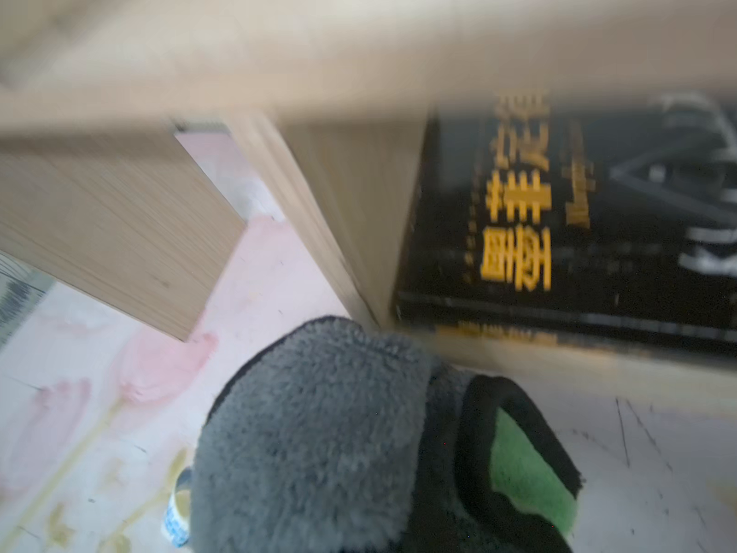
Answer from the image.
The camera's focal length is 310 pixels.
The spot at [523, 181] closer than the spot at [156, 532]? Return a boolean.
True

Give the range difference of the spot at [22, 323] relative to the spot at [597, 226]. Report lengths in cm.
30.8cm.

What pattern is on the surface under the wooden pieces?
It has a floral pattern with pink flowers on a pale background.

what's the gap in depth from the black book at [610, 215] to the spot at [135, 333]
Report lengths in cm.
24.9cm.

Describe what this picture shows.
A fuzzy grey cloth with black edging and a bit of green sits on a flower-patterned surface, next to light wooden boards and a black book with yellow Chinese characters.

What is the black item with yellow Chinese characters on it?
A book

